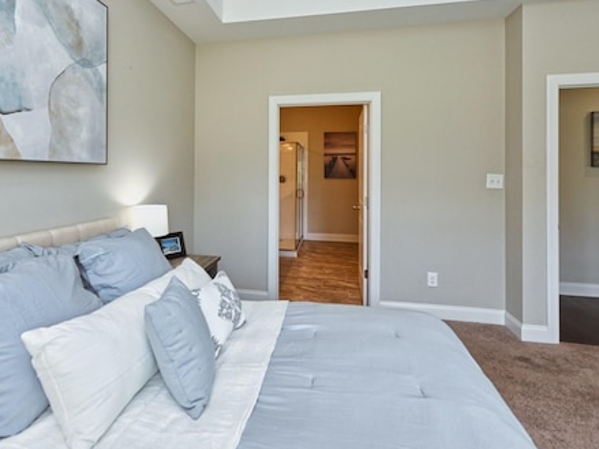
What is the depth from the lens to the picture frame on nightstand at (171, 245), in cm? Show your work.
Edge pixels: (160, 248), (184, 241)
Real size across the view ~ 18.4 cm
Size in the image = sqrt((184 - 160)**2 + (248 - 241)**2) = 25 px
Focal length ~ 370 px
Depth = focal length * real size / size in the image = 370 * 18.4 / 25 = 272.3 cm
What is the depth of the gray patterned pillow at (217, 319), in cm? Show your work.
Edge pixels: (194, 291), (217, 357)
Real size across the view ~ 29.6 cm
Size in the image = sqrt((217 - 194)**2 + (357 - 291)**2) = 70 px
Depth = focal length * real size / size in the image = 370 * 29.6 / 70 = 156.5 cm
